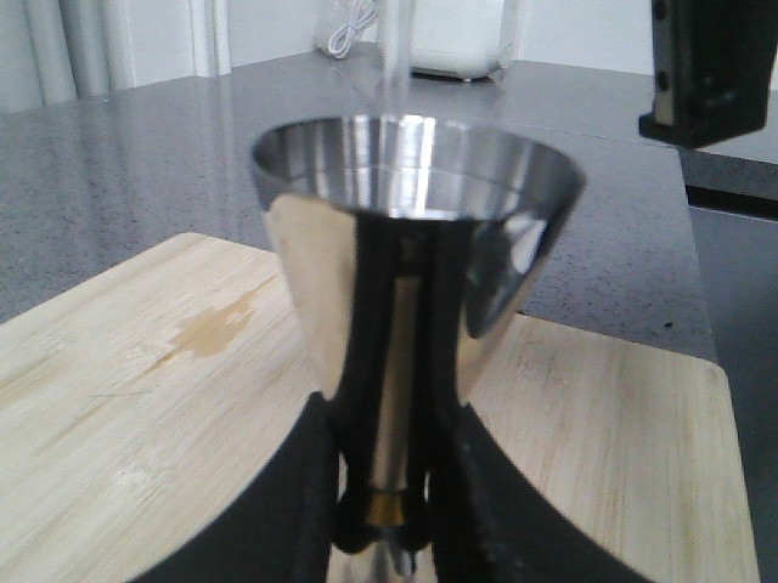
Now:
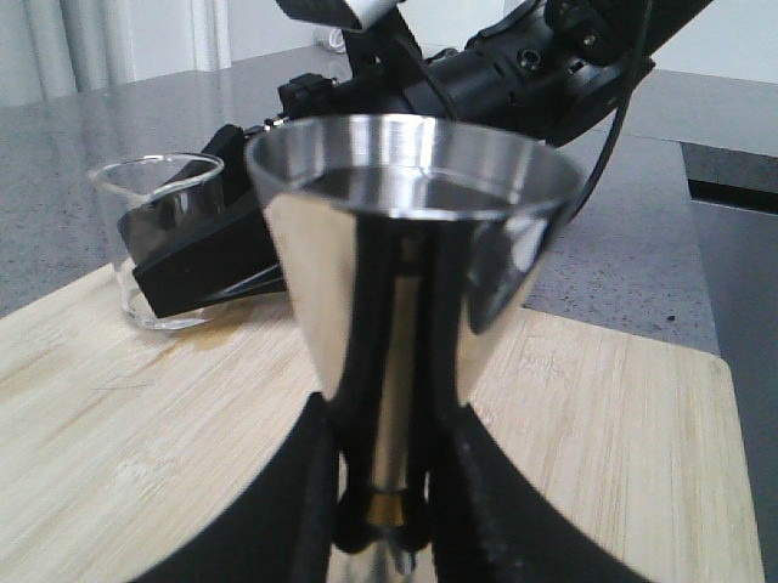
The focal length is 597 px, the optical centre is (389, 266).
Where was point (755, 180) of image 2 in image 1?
[752, 186]
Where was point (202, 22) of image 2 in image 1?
[202, 28]
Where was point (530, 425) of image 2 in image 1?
[528, 432]
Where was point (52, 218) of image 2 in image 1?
[52, 223]
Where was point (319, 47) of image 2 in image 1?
[318, 54]
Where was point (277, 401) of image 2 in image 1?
[276, 408]
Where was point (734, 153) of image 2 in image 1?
[732, 160]
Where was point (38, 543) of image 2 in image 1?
[36, 550]
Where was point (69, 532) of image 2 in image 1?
[68, 539]
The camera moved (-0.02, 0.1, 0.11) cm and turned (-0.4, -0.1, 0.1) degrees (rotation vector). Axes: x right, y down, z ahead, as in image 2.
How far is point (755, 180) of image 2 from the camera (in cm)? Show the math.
Match in image 1: (752, 186)
Lens distortion: small
Without the rotation = (752, 186) rotated by (0.4, 0.1, -0.1) degrees = (754, 181)
Shift in x = 754 - 755 = -1 px, too small to triangulate
Estimated depth ≈ 62.1 cm
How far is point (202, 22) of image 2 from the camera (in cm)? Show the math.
Match in image 1: (202, 28)
Lens distortion: small
Without the rotation = (202, 28) rotated by (0.4, 0.1, -0.1) degrees = (202, 24)
Shift in y = 24 - 22 = 2 px, too small to triangulate
Estimated depth ≈ 80.3 cm
